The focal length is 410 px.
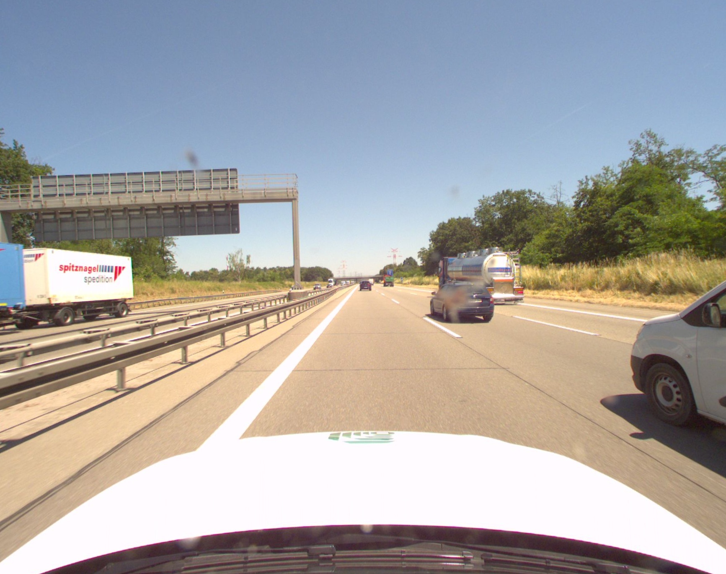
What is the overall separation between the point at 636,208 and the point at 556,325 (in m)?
30.9

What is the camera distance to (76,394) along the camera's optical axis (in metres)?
5.69

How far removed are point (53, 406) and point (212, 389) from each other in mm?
1887

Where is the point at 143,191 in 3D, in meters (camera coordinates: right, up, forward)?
(-15.29, 6.58, 27.97)

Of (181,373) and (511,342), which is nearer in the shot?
(181,373)

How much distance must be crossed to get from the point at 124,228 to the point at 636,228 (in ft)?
140

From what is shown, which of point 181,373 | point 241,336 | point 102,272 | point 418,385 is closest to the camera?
point 418,385

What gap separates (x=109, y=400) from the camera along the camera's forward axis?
17.7ft

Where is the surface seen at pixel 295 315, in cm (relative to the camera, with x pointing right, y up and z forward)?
(-315, -132, 1894)

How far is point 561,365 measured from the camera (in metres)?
7.18

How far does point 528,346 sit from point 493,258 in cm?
1638

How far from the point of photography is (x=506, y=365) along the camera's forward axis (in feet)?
23.9

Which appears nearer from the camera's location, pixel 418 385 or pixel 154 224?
pixel 418 385

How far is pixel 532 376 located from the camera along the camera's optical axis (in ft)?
21.0

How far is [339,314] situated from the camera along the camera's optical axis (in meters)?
19.2

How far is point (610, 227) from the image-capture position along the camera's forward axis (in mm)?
38291

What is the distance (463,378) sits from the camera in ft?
20.9

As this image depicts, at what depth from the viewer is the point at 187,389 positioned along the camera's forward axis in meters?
5.75

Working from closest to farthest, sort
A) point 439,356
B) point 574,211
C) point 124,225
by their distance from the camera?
point 439,356 → point 124,225 → point 574,211

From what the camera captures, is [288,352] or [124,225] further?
[124,225]

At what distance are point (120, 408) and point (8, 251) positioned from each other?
18.2m

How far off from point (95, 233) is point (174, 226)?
5.55 meters

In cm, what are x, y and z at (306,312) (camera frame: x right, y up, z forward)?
(-291, -128, 2071)
